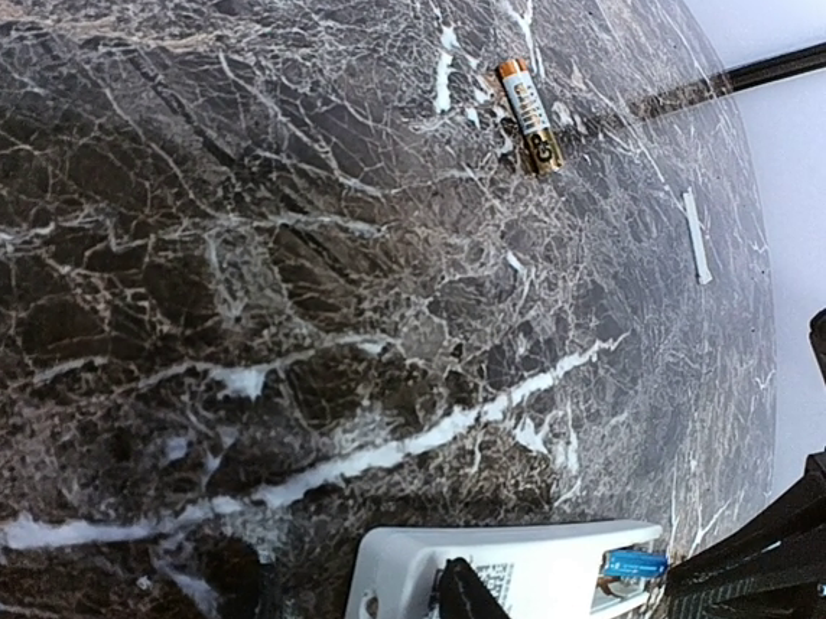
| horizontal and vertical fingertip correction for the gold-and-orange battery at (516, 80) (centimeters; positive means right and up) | (+5, +10) |
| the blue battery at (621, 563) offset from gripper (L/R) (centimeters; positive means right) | +9 |
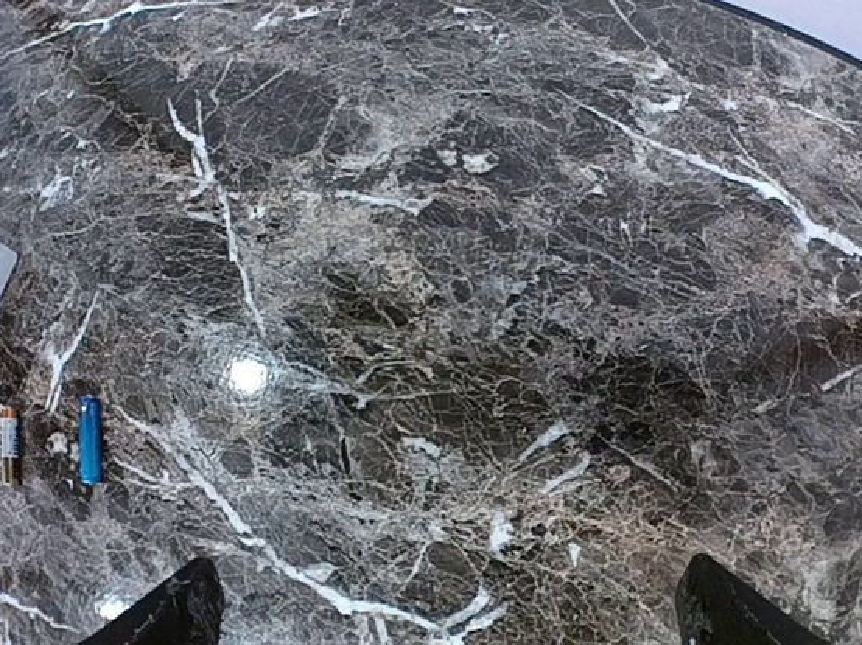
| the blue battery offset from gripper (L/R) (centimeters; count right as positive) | -18 |
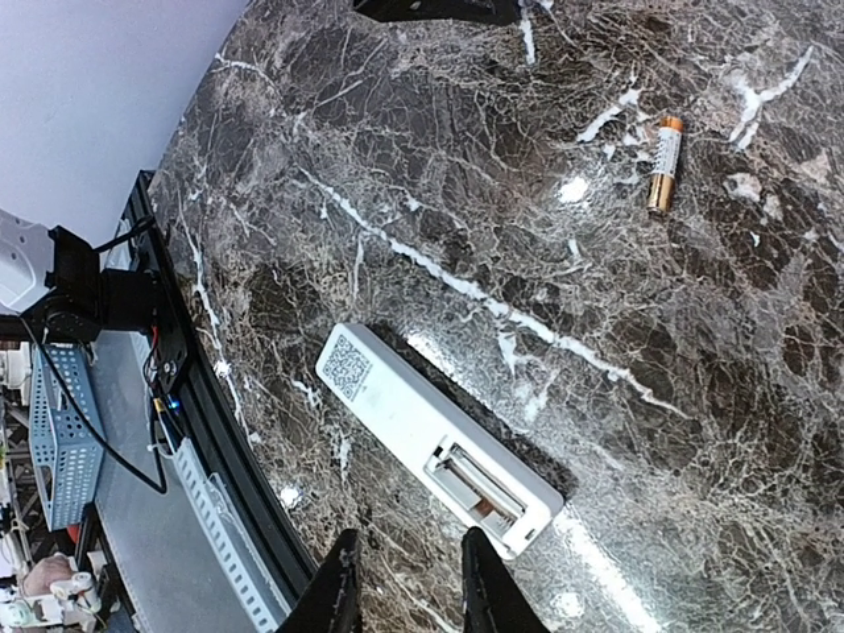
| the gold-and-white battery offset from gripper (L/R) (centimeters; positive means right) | +10 |
